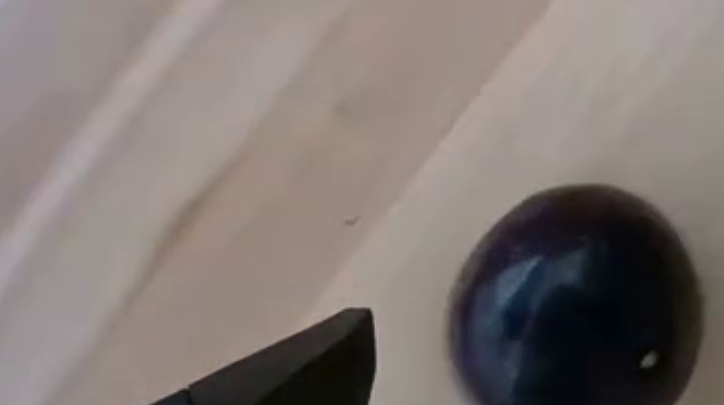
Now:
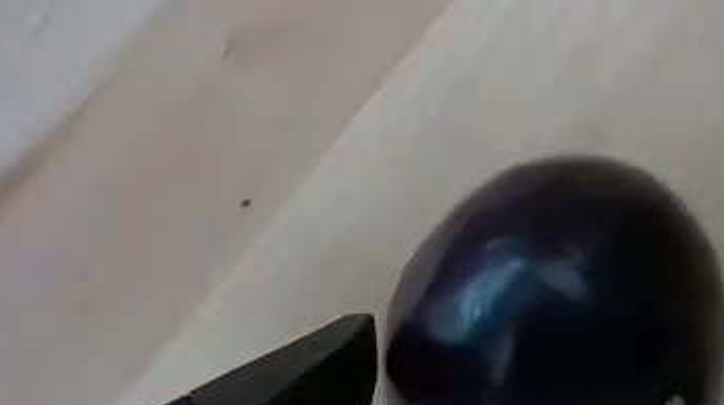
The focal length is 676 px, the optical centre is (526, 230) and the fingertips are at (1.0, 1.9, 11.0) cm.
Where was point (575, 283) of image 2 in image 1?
[577, 278]
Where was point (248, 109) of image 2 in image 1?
[352, 154]
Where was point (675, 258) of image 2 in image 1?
[653, 259]
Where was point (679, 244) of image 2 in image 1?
[656, 249]
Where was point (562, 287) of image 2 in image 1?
[567, 280]
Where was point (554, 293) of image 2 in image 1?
[561, 285]
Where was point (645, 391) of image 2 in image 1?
[626, 351]
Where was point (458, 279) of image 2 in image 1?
[493, 275]
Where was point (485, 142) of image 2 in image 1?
[525, 172]
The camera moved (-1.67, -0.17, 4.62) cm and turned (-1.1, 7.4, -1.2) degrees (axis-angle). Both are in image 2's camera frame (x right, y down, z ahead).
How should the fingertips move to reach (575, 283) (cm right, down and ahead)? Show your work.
In image 1: (577, 278)
Lens distortion: small
Without the rotation = (577, 278) rotated by (1.1, -7.4, 1.2) degrees = (489, 265)
Shift in x = 489 - 575 = -86 px
Pixels from centre = 489 - 526 = -37 px
Depth = (focal length * move right - pixels from centre * move ahead) / shift = (676 * (-1.67) - (-37) * 4.62) / (-86) = (-1128.92 - (-170.94)) / (-86) = -957.98 / (-86) = 11.1 cm
Right of the camera = (x - centre x) * depth / focal length = (575 - 526) * 11.1 / 676 = 0.8 cm
Down from the camera = (y - centre y) * depth / focal length = (283 - 230) * 11.1 / 676 = 0.9 cm
Offset = (right, down, depth) - fingertips = (0.8, 0.9, 11.1) - (1.0, 1.9, 11.0) = (-0.2, -1.0, 0.1) cm
Is that point where the fingertips would close? maybe
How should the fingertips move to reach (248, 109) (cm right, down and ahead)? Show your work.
In image 1: (352, 154)
Lens distortion: small
Without the rotation = (352, 154) rotated by (1.1, -7.4, 1.2) degrees = (256, 132)
Shift in y = 132 - 109 = 23 px
Pixels from centre = 132 - 230 = -98 px
Depth = (focal length * move down - pixels from centre * move ahead) / shift = (676 * (-0.17) - (-98) * 4.62) / 23 = (-114.92 - (-452.76)) / 23 = 337.84 / 23 = 14.7 cm
Right of the camera = (x - centre x) * depth / focal length = (248 - 526) * 14.7 / 676 = -6.0 cm
Down from the camera = (y - centre y) * depth / focal length = (109 - 230) * 14.7 / 676 = -2.6 cm
Offset = (right, down, depth) - fingertips = (-6.0, -2.6, 14.7) - (1.0, 1.9, 11.0) = (-7.0, -4.5, 3.7) cm
Is that point where the fingertips would close? no
